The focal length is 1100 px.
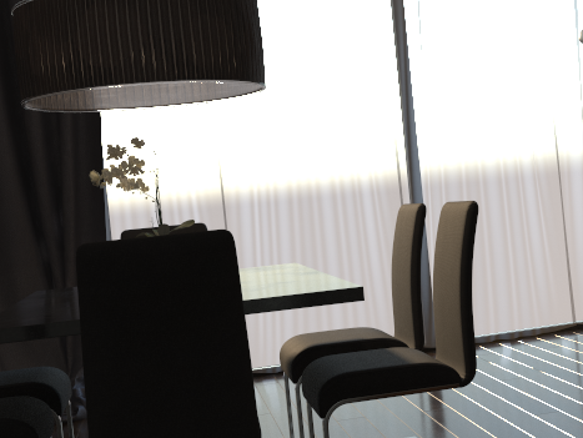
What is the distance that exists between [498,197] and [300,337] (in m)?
2.94

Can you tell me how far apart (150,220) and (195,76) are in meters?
3.07

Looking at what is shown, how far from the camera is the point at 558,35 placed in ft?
23.1

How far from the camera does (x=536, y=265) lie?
699 cm

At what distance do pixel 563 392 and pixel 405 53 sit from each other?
2.64 metres

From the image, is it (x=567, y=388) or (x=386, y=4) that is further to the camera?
(x=386, y=4)

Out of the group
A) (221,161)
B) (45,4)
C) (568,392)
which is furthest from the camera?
(221,161)

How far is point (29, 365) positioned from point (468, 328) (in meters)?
3.47

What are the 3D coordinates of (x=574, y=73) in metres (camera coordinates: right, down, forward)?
(1.85, -0.96, 7.00)

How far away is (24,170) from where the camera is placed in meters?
6.29

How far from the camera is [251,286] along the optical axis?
354 cm

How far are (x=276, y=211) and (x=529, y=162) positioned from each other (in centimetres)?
167

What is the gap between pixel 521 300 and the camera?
698 cm

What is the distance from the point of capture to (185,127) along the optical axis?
21.4ft

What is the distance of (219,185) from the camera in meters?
6.55

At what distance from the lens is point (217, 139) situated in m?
6.55

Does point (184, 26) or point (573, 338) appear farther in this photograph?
point (573, 338)

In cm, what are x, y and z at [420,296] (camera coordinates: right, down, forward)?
(48, 29, 406)

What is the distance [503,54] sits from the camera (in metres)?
6.92

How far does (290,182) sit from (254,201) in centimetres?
25

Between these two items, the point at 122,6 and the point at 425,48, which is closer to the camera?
the point at 122,6

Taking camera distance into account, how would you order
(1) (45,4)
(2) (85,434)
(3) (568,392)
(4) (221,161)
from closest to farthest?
(1) (45,4) < (3) (568,392) < (2) (85,434) < (4) (221,161)

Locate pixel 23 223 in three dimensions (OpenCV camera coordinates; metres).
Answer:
(-1.43, 0.03, 6.18)
